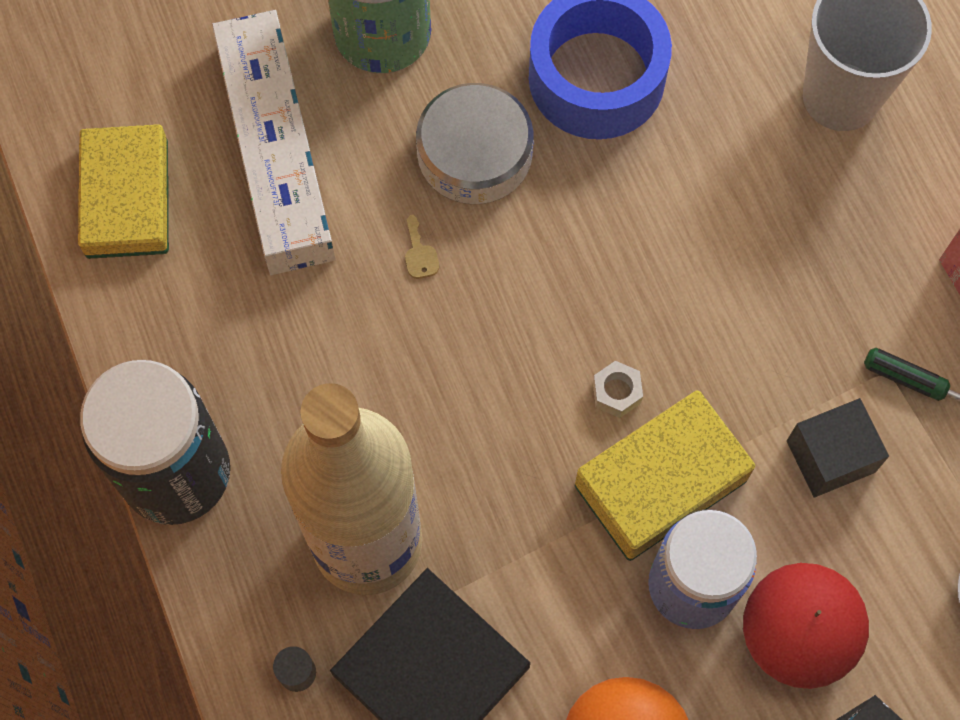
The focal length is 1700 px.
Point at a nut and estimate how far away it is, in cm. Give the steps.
Position in the image: (622, 375)
Edges: (593, 379), (641, 399)
Size in the image = sqrt((641 - 593)^2 + (399 - 379)^2) = 52 px
Physical size: about 3.6 cm
Depth = focal length * physical size / size in the image = 1700 * 3.6 / 52 = 117.7 cm
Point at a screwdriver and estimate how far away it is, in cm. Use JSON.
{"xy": [909, 375], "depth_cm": 118.7}
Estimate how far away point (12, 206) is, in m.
2.215
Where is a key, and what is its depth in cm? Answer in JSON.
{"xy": [420, 254], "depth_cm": 123.2}
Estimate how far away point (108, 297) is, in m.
1.225
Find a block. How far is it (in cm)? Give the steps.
Position in the image: (837, 447)
Edges: (799, 465), (875, 428)
Size in the image = sqrt((875 - 799)^2 + (465 - 428)^2) = 85 px
Physical size: about 5.8 cm
Depth = focal length * physical size / size in the image = 1700 * 5.8 / 85 = 116.0 cm
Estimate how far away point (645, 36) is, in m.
1.256
